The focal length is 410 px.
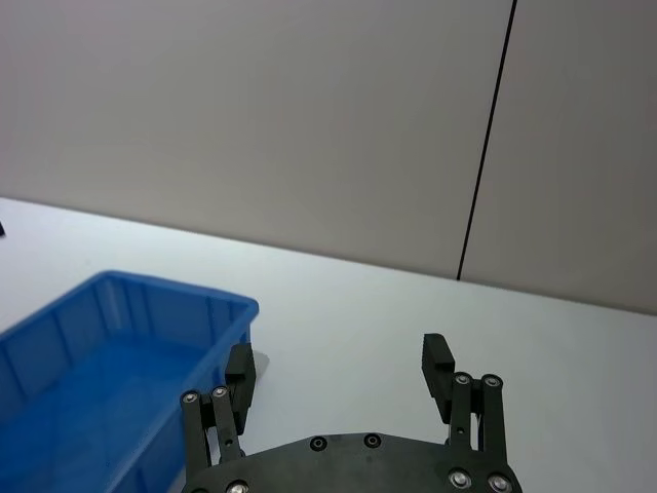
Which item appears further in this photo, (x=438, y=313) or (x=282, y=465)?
(x=438, y=313)

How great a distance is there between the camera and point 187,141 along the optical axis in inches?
23.86

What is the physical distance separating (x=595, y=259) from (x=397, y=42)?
0.356 metres

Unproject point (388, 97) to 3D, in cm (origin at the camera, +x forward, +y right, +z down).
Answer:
(49.5, 7.6, -18.4)

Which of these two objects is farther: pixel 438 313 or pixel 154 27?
pixel 154 27

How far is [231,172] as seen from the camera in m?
0.605

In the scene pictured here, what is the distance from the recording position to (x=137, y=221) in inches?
27.62

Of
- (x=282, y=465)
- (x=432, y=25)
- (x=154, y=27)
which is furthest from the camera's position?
(x=154, y=27)

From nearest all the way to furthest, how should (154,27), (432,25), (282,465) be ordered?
(282,465)
(432,25)
(154,27)

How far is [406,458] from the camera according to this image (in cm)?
9.9

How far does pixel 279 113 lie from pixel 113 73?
0.883ft

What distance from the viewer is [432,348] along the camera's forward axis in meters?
0.157

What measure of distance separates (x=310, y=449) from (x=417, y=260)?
0.490 meters

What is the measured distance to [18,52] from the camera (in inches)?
24.80

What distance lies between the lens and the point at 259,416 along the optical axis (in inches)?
13.63

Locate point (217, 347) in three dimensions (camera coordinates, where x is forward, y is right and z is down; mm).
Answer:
(317, -86, 79)

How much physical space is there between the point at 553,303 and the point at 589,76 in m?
0.267

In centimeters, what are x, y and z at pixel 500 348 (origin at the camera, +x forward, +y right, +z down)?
(43.4, 18.7, 11.0)

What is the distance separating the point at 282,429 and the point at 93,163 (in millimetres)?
576

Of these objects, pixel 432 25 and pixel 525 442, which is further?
pixel 432 25

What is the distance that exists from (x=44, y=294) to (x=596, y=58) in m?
0.680

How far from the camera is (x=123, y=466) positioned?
22.7 cm

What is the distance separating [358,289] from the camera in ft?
1.744
